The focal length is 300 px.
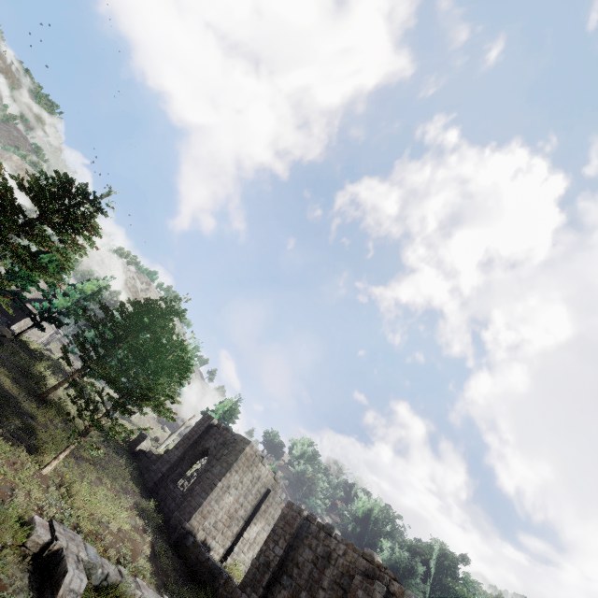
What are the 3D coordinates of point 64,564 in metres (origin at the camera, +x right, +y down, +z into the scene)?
(-6.43, 7.27, 8.18)

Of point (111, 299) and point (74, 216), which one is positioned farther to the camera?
point (111, 299)

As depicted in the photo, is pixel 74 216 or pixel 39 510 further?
pixel 74 216

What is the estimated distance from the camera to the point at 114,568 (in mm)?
10250

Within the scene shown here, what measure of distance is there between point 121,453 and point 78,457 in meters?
7.12

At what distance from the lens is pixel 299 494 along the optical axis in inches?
2534

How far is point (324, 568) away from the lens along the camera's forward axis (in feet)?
46.0

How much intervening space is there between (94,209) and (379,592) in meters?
23.9

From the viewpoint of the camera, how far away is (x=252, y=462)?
2162 cm

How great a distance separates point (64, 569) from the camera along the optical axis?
804 centimetres

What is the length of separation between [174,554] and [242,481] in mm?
5585

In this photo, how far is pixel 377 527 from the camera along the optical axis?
47.5m

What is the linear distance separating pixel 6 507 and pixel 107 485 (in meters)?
8.10

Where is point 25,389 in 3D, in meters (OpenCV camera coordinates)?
(-17.00, 5.61, 18.59)

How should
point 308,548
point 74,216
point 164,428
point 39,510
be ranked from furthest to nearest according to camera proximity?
point 164,428
point 74,216
point 308,548
point 39,510

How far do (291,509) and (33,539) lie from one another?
11850 mm

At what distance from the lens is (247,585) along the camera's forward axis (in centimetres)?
1452

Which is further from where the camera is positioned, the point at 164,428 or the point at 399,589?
the point at 164,428

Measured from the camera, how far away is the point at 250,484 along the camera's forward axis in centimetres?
2162

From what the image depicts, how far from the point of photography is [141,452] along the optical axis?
24.1 meters

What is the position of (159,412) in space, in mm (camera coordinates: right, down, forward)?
(-6814, 5538, 14586)

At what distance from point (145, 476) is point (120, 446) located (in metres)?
3.38

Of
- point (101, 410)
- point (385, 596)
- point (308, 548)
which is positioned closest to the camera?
point (385, 596)
